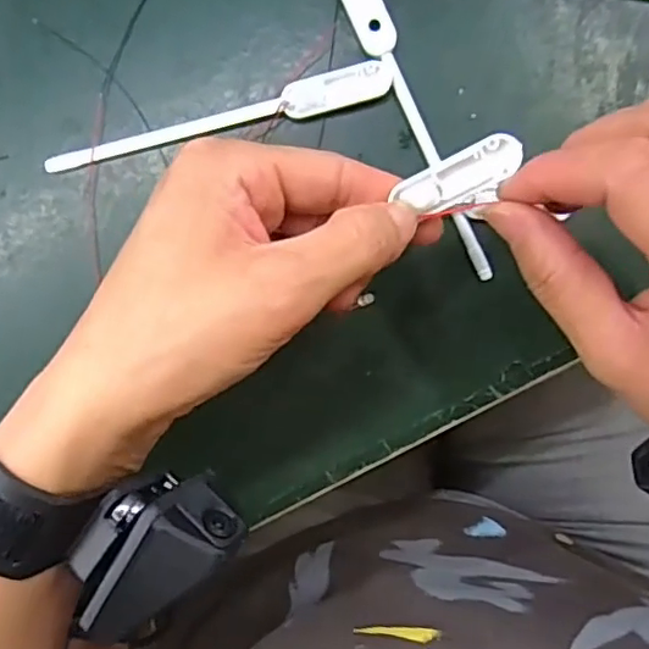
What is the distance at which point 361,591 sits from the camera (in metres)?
0.326

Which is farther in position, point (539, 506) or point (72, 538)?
point (539, 506)

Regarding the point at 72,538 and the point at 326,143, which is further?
the point at 326,143

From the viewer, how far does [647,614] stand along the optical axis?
27.9 cm

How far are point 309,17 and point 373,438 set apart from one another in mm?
180

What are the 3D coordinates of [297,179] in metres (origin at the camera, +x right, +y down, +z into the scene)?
(-0.009, -0.046, 0.219)

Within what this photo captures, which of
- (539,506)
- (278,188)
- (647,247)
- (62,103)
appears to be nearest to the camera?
(647,247)

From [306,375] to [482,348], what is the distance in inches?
3.02

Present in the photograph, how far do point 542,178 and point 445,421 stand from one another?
0.125 meters

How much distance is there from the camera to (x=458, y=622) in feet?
0.914

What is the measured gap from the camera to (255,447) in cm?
29.4

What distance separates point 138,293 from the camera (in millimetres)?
197

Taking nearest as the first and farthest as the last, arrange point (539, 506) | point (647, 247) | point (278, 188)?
1. point (647, 247)
2. point (278, 188)
3. point (539, 506)

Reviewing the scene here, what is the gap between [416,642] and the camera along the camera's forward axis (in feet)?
0.887

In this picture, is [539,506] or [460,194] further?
[539,506]

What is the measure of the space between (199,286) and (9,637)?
14.7cm

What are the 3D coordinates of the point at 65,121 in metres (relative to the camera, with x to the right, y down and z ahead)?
(-0.108, -0.084, 0.288)

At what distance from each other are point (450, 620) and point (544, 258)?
0.158m

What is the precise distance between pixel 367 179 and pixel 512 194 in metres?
0.047

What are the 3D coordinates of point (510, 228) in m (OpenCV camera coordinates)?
(0.058, -0.030, 0.218)

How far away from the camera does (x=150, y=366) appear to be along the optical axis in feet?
0.629

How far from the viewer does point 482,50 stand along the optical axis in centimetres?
28.9

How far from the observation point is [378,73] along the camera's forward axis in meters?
0.284
